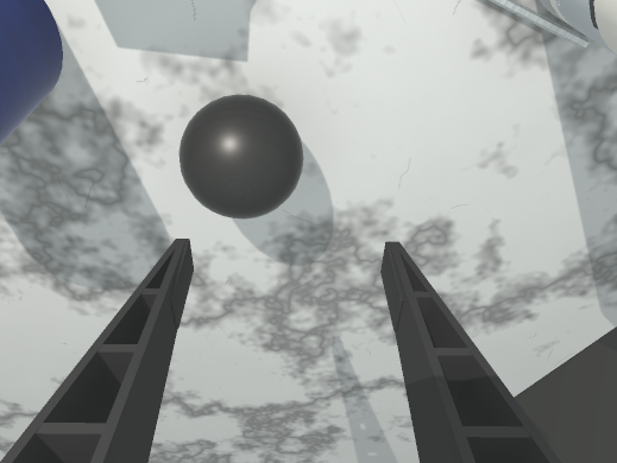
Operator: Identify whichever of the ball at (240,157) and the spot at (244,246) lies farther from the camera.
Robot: the spot at (244,246)
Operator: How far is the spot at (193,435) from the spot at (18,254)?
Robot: ~9.7 in
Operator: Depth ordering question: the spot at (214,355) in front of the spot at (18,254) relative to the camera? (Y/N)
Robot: N
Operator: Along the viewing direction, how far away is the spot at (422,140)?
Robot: ~9.6 in
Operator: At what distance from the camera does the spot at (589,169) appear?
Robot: ~10.3 in
